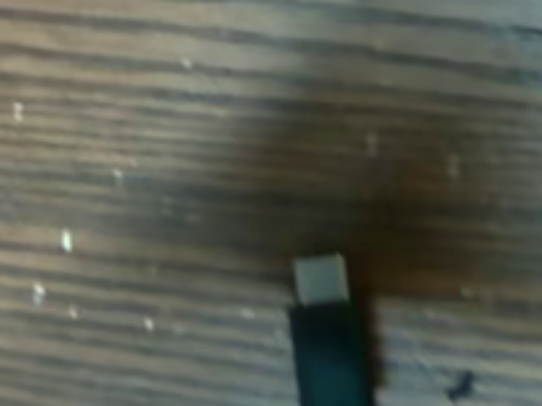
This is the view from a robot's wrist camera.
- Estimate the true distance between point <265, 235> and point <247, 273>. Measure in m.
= 0.007
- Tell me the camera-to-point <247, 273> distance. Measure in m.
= 0.137
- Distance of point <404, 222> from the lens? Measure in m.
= 0.131
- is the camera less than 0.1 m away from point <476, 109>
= nope
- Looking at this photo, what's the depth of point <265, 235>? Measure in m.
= 0.136
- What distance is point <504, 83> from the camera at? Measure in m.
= 0.125
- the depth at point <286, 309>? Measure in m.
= 0.136
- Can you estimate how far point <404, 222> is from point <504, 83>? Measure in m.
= 0.026
